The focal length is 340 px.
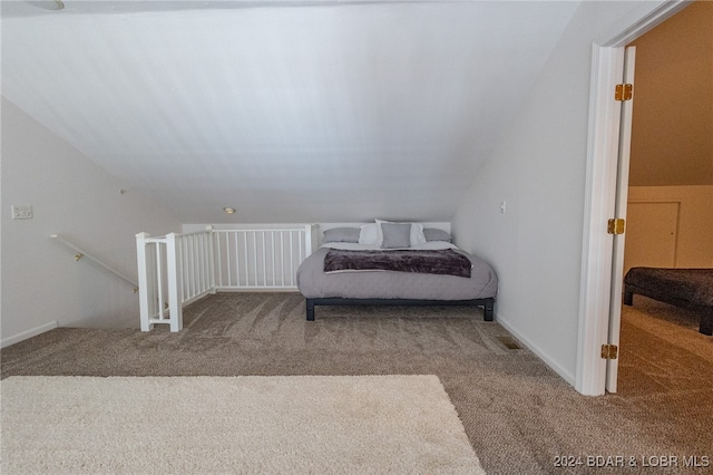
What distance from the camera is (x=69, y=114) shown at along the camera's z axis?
2764 mm

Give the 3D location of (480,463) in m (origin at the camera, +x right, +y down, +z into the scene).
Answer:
(0.49, 0.88, 1.33)

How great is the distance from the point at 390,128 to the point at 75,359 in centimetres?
285

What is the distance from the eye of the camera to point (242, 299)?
3914 mm

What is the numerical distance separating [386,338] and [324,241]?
6.25ft

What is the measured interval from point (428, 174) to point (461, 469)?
2.77 m

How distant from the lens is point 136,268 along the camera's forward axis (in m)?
3.90

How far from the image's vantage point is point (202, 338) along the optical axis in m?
2.67

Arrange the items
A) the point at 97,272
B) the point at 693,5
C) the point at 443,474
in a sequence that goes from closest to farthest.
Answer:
1. the point at 443,474
2. the point at 693,5
3. the point at 97,272

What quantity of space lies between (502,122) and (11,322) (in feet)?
13.3

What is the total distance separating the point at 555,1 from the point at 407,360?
2350 millimetres

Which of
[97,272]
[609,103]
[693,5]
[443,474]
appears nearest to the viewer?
[443,474]

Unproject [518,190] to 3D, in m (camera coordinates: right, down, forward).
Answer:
(1.23, -0.36, 2.58)

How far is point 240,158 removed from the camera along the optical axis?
3301 millimetres

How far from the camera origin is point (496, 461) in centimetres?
134

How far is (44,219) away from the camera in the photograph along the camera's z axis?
9.00 feet

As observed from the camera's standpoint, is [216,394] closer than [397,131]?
Yes

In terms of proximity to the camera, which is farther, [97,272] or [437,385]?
[97,272]

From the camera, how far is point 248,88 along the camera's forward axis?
2.54 m

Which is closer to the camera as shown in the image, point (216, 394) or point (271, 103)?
point (216, 394)

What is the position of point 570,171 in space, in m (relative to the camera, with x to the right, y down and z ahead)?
(1.22, -0.38, 1.93)

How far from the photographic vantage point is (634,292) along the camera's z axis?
3467mm

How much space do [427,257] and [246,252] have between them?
8.45ft
